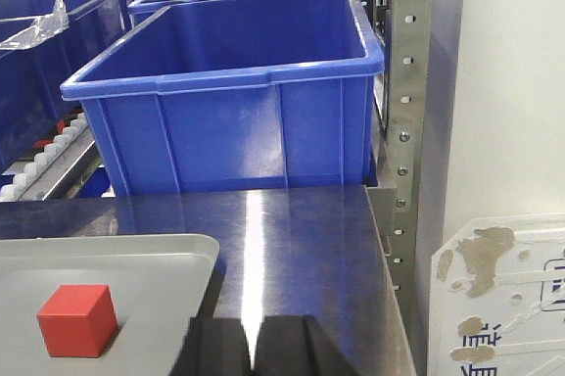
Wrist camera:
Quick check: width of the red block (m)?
~0.051 m
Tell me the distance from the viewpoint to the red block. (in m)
~0.313 m
